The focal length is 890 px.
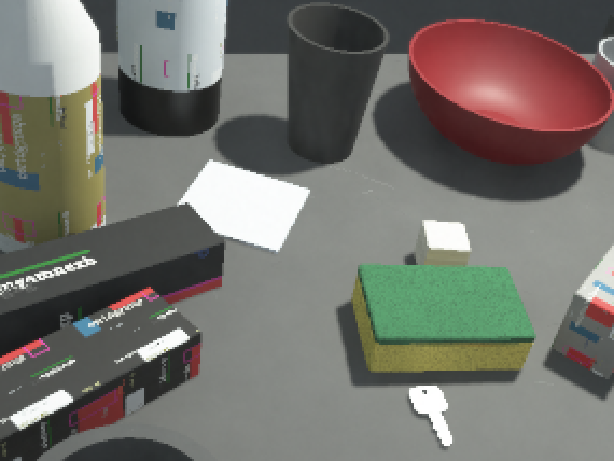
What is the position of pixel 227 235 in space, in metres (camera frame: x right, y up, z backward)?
(-0.053, -0.005, -0.626)

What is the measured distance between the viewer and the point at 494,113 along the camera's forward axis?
81.2 centimetres

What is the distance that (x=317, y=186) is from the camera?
691mm

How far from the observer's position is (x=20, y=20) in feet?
1.624

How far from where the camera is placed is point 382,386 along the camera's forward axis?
0.537 metres

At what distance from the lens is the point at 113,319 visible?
1.652 ft

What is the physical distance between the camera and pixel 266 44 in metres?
2.352

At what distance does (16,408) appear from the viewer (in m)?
0.449

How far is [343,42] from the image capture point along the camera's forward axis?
2.340ft

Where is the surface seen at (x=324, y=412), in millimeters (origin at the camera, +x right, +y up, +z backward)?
(10, -107, -515)

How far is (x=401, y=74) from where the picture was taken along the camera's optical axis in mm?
850
